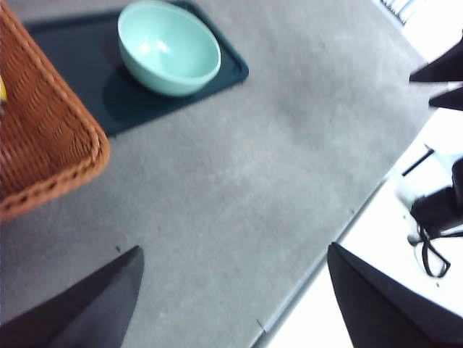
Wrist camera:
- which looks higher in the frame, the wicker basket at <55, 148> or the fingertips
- the wicker basket at <55, 148>
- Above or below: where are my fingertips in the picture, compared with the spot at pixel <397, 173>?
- below
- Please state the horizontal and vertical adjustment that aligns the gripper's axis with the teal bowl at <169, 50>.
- 3.5 inches left / 2.8 inches up
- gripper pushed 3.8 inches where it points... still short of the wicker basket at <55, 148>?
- yes
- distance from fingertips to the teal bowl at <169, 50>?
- 14.9 inches
